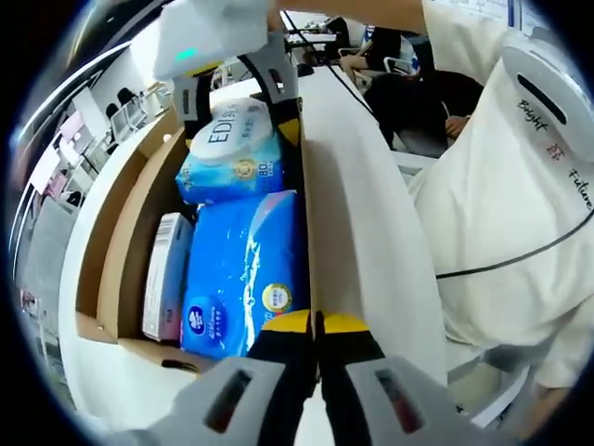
Report the depth value at point (303,311).
=> 10 cm.
Does the gap between the lens and point (430,352) exceed 9.2 cm? Answer yes or no.
=> Yes.
Between point (344,229) and point (430,352), what's the distance?
=> 15 cm.
Determine whether point (424,221) is positioned at a distance of less than 10 cm from the camera. Answer yes or no.
=> No.
Depth to point (446,270), please.
=> 17 cm.
If I drew a straight line from point (424,221) to point (163,276), how long would it be?
=> 28 cm.
Order point (163,276) and point (344,229) by distance to the camera: which is closest?
=> Point (163,276).
Tell me the distance from the viewpoint to point (353,240).
=> 19 cm.
